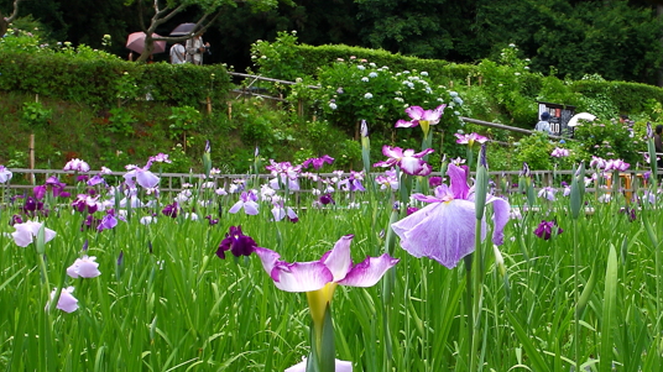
(1) Depth to the purple iris flower at (324, 274), please.
Solution: 0.881 m.
